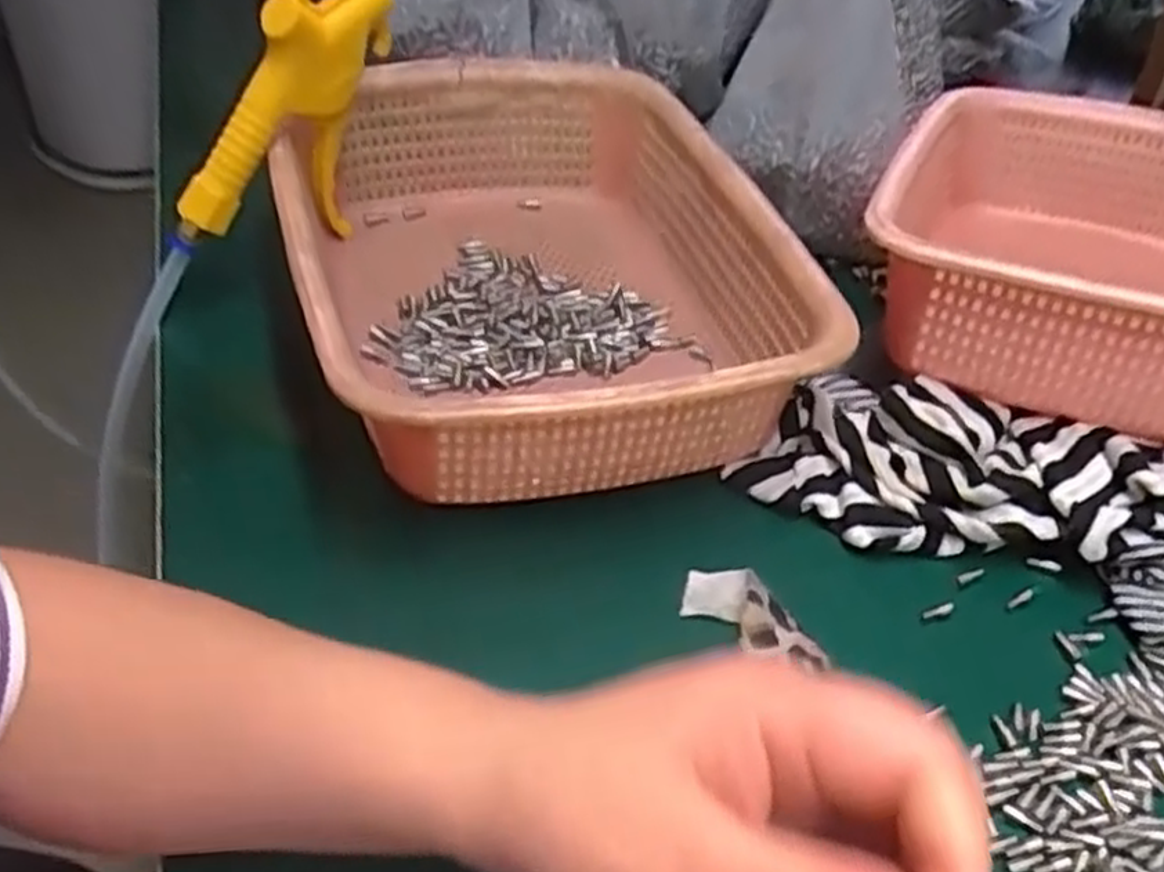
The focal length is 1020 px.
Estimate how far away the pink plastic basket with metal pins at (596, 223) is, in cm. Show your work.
Edges: (298, 304), (849, 304)
Real size ≈ 26.8 cm
Size in the image = 849 - 298 = 551 px
Depth = focal length * real size / size in the image = 1020 * 26.8 / 551 = 49.6 cm
